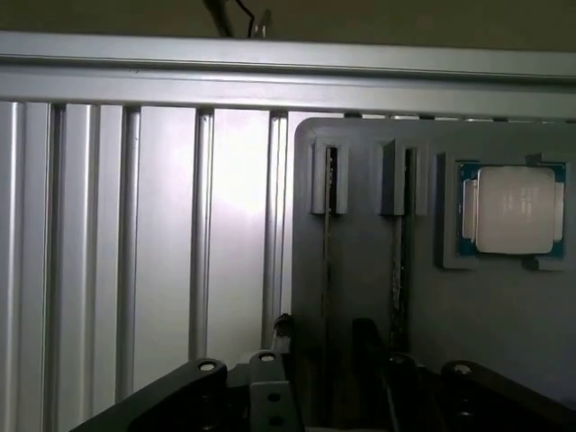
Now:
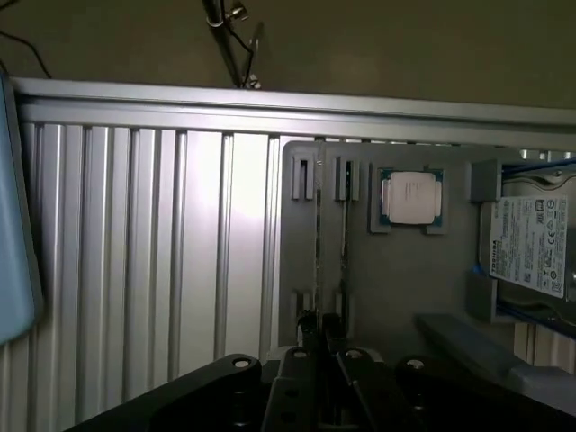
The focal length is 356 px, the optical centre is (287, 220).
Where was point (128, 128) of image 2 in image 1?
[48, 102]
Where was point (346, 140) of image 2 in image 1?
[396, 117]
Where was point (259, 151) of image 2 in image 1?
[256, 136]
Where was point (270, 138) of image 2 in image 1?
[273, 115]
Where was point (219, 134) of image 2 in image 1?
[191, 111]
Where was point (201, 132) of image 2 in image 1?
[163, 108]
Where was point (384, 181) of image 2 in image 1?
[467, 182]
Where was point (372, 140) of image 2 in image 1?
[436, 117]
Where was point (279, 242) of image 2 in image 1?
[289, 283]
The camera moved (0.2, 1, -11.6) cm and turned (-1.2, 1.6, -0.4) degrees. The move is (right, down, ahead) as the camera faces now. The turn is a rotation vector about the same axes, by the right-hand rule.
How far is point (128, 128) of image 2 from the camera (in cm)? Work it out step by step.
In image 1: (48, 102)
Lens distortion: small
Without the rotation = (48, 102) rotated by (1.2, -1.6, 0.4) degrees = (32, 90)
Shift in x = 32 - 128 = -96 px
Pixels from centre = 32 - 287 = -255 px
Depth = (focal length * move right - pixels from centre * move ahead) / shift = (356 * 0.2 - (-255) * (-11.6)) / (-96) = (71.2 - 2958) / (-96) = -2886.8 / (-96) = 30.1 cm
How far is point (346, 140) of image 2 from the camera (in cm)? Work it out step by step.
In image 1: (396, 117)
Lens distortion: small
Without the rotation = (396, 117) rotated by (1.2, -1.6, 0.4) degrees = (387, 110)
Shift in x = 387 - 346 = 41 px
Pixels from centre = 387 - 287 = 100 px
Depth = (focal length * move right - pixels from centre * move ahead) / shift = (356 * 0.2 - 100 * (-11.6)) / 41 = (71.2 - (-1160)) / 41 = 1231.2 / 41 = 30.0 cm
